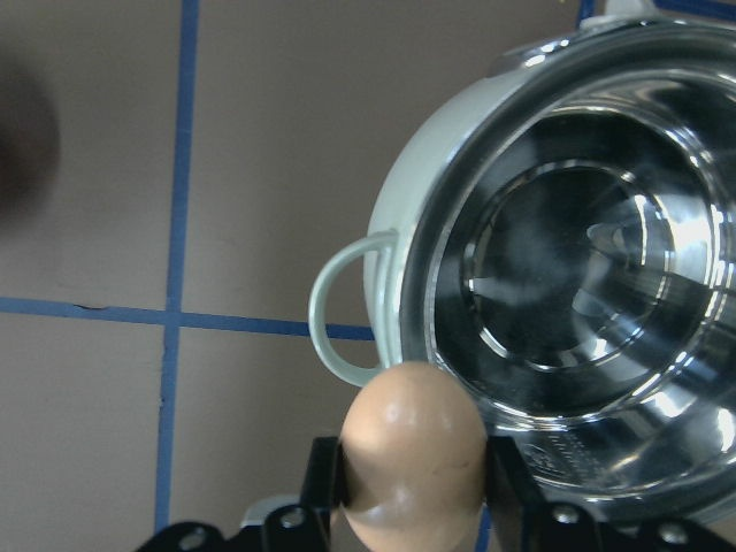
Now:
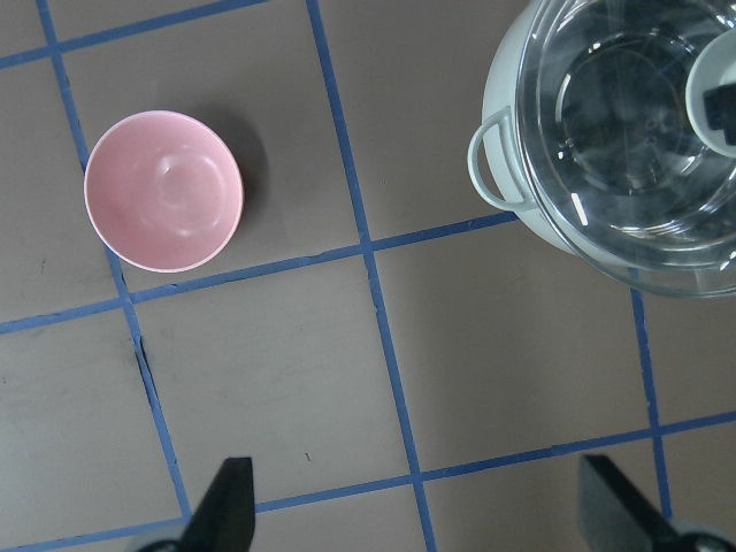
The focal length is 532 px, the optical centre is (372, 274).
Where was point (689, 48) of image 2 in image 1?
[660, 215]
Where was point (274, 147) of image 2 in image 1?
[74, 139]
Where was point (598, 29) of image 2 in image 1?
[556, 147]
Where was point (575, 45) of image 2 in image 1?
[522, 159]
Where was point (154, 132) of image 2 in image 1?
out of view
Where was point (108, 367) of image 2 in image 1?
out of view
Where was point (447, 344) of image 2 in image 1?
[247, 472]
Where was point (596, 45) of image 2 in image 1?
[548, 166]
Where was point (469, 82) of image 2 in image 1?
[378, 147]
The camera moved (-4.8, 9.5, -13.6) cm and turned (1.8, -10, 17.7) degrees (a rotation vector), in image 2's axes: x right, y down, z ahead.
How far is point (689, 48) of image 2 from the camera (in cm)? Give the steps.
Same point in image 1: (660, 215)
Lens distortion: small
Corrected for the turn = (660, 215) rotated by (-1.8, 10, -17.7) degrees = (756, 116)
Disparity in y = 116 - 48 = 68 px
Pixels from centre = 116 - 274 = -158 px
Depth = (focal length · move down - pixels from centre · move ahead) / disparity = (532 · 9.5 - (-158) · (-13.6)) / 68 = (5054 - 2148.8) / 68 = 2905.2 / 68 = 42.7 cm
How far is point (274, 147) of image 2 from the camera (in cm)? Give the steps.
Same point in image 1: (74, 139)
Lens distortion: small
Corrected for the turn = (74, 139) rotated by (-1.8, 10, -17.7) degrees = (165, 242)
Disparity in x = 165 - 274 = -109 px
Pixels from centre = 165 - 372 = -207 px
Depth = (focal length · move right - pixels from centre · move ahead) / disparity = (532 · (-4.8) - (-207) · (-13.6)) / (-109) = (-2553.6 - 2815.2) / (-109) = -5368.8 / (-109) = 49.3 cm
